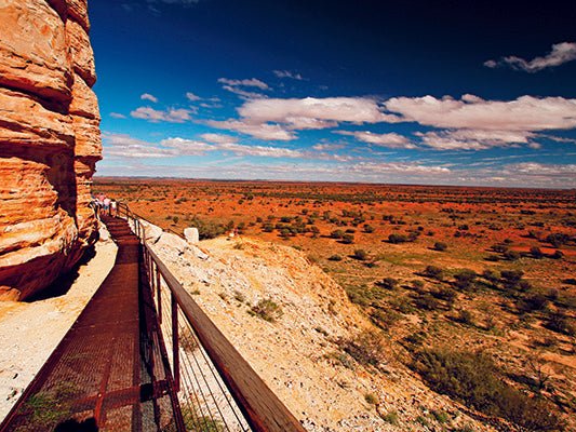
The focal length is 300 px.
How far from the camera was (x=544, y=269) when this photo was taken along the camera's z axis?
76.9 feet

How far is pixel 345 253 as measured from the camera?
2663 centimetres

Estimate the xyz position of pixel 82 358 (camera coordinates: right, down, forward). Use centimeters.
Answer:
(-252, 175, 381)

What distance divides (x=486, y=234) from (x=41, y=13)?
42611 millimetres

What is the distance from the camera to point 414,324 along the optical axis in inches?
528

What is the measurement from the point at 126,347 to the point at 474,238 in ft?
125

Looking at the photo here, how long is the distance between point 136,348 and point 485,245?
35072mm

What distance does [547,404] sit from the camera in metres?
8.56

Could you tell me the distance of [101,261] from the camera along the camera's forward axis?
10052 mm

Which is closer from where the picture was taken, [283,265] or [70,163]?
[70,163]

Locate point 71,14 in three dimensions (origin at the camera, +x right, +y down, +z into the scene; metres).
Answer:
(-6.25, -5.85, 8.98)

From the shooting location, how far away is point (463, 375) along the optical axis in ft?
31.1

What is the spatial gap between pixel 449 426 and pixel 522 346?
742cm

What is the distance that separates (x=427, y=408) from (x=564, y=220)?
60.6 metres

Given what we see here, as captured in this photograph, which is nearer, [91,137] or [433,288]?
[91,137]

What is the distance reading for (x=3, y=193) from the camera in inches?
216

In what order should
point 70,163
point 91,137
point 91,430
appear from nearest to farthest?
point 91,430, point 70,163, point 91,137

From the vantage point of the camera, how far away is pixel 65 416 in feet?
9.26

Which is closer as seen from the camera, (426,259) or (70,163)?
(70,163)

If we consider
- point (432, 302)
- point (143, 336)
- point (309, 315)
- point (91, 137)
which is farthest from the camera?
point (432, 302)

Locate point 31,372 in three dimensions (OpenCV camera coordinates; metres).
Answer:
(-3.37, 2.07, 4.11)

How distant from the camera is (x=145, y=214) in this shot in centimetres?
4016

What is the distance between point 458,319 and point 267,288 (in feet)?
30.2
